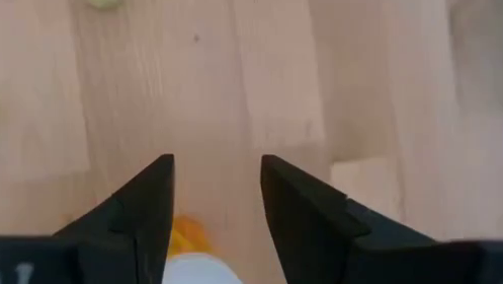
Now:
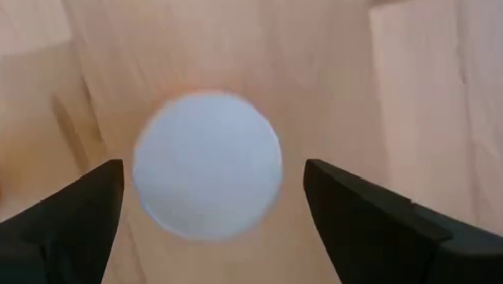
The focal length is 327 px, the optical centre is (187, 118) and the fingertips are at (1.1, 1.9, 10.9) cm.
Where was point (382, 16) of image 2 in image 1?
[339, 170]
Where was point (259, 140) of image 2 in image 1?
out of view
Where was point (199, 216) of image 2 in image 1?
out of view
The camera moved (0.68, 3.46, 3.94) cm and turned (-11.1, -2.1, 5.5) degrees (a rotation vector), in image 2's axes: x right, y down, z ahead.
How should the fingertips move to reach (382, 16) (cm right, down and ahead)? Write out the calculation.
Match in image 1: (339, 170)
Lens distortion: small
Without the rotation = (339, 170) rotated by (11.1, 2.1, -5.5) degrees = (354, 91)
Shift in y = 91 - 16 = 75 px
Pixels from centre = 91 - 118 = -27 px
Depth = (focal length * move down - pixels from centre * move ahead) / shift = (327 * 3.46 - (-27) * 3.94) / 75 = (1131.42 - (-106.38)) / 75 = 1237.8 / 75 = 16.5 cm
Right of the camera: about 10.0 cm
Down from the camera: about -5.2 cm
From the fingertips = (right, down, depth) - fingertips = (10.0, -5.2, 16.5) - (1.1, 1.9, 10.9) = (8.9, -7.1, 5.6) cm
Would the fingertips close on that exact spot? no
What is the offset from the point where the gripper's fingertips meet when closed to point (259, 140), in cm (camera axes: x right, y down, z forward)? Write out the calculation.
Match in image 1: out of view, so can't triangulate
Depth by eye: about 9.6 cm
Right of the camera = (x - centre x) * depth / focal length = (259 - 187) * 9.6 / 327 = 2.1 cm
Down from the camera = (y - centre y) * depth / focal length = (140 - 118) * 9.6 / 327 = 0.6 cm
From the fingertips = (right, down, depth) - fingertips = (2.1, 0.6, 9.6) - (1.1, 1.9, 10.9) = (1.0, -1.3, -1.3) cm
Would the fingertips close on that exact spot? maybe
